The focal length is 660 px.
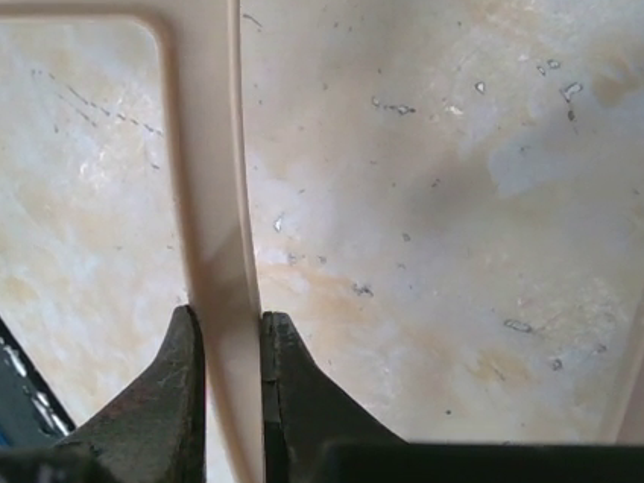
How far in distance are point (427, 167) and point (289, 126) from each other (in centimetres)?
4.0

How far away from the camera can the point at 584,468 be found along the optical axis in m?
0.035

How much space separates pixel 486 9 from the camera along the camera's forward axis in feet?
0.465

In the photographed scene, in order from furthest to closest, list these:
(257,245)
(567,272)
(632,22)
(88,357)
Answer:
(88,357) → (257,245) → (567,272) → (632,22)

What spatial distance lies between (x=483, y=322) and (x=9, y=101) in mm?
187

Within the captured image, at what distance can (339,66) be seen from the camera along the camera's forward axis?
0.538 ft

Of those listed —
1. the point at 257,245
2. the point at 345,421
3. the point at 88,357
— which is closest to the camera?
the point at 345,421

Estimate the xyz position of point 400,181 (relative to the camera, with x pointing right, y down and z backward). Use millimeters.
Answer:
(19, -15, -168)

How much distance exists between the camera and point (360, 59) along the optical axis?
16.0 centimetres

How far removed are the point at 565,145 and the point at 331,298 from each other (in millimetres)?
79

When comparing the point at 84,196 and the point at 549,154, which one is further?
the point at 84,196

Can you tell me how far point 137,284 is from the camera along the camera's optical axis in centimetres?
24.0

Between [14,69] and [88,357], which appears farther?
[88,357]

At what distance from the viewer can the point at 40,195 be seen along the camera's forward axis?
25.0cm

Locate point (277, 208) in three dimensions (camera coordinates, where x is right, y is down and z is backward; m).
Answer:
(-0.014, -0.010, -0.192)

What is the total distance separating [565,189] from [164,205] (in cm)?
12.5

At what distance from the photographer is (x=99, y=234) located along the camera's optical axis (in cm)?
24.0

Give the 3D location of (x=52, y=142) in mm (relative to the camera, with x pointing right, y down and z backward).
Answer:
(-100, -37, -233)

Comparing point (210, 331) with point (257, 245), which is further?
point (257, 245)

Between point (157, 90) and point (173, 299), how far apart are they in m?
0.076

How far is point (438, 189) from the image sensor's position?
16.4 centimetres

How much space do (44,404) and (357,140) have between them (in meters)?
0.227

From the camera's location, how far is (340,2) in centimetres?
15.7
